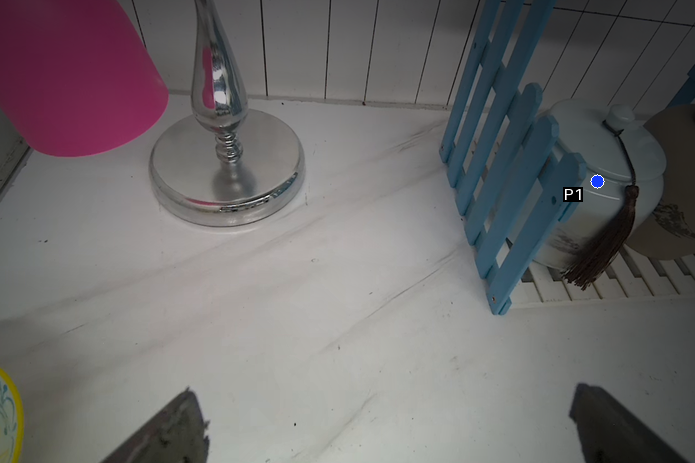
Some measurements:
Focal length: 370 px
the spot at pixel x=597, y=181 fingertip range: 25.2 cm.
